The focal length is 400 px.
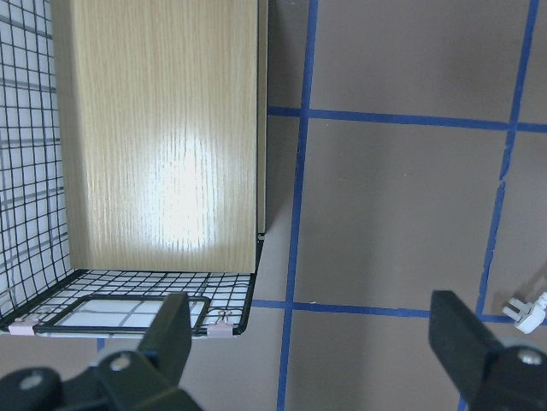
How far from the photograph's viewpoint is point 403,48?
45.5cm

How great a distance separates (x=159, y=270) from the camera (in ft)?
1.388

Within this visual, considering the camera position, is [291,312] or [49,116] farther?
[291,312]

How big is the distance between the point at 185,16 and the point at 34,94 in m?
0.174

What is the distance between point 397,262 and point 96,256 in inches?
13.56

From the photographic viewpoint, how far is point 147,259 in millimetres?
419

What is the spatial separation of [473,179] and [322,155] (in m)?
0.182

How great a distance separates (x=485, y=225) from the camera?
478 millimetres

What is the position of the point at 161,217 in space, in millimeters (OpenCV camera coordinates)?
(-119, 11, 410)

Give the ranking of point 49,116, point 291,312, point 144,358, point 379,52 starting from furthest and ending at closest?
1. point 291,312
2. point 379,52
3. point 49,116
4. point 144,358

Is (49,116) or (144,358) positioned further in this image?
(49,116)

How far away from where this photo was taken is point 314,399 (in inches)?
19.81

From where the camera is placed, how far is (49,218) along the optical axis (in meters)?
0.428

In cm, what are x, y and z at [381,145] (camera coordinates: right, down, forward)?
(12.5, -7.3, 46.8)

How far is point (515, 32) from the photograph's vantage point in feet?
1.483

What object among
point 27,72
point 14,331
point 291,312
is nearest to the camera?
point 14,331

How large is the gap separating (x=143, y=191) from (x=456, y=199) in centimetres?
35.9

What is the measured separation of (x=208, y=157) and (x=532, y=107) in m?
0.378

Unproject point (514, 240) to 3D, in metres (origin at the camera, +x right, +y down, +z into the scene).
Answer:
(0.288, 0.040, 0.479)

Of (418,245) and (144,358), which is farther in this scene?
(418,245)

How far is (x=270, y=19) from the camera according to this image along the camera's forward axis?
0.449 metres

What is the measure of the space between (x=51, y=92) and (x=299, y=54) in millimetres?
275

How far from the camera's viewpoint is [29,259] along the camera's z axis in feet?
1.317
